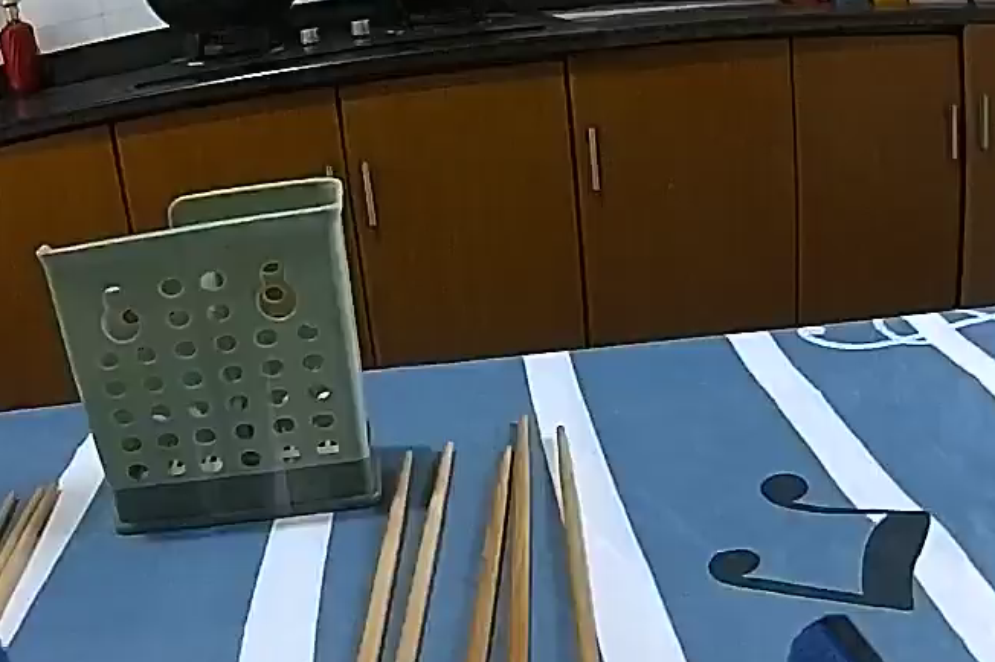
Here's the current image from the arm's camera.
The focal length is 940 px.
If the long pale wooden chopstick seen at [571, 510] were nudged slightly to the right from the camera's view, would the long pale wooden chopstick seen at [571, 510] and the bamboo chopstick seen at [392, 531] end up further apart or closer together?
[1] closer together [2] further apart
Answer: 2
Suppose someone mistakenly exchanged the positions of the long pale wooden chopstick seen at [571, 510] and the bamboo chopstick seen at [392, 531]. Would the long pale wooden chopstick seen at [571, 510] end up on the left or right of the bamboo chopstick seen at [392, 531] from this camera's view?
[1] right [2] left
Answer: 2
